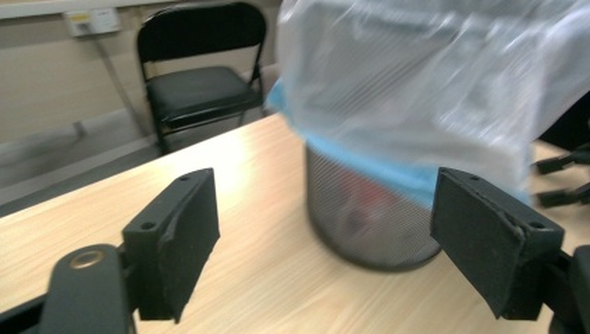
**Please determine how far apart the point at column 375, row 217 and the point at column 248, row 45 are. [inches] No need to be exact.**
About 39 inches.

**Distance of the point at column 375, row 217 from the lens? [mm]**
About 303 millimeters.

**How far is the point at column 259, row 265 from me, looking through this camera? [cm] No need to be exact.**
About 35 centimeters.

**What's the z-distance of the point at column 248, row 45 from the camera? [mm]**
About 1108 millimeters.

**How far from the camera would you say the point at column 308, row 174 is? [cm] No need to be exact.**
About 35 centimeters.

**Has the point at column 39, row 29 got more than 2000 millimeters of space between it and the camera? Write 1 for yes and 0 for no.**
0

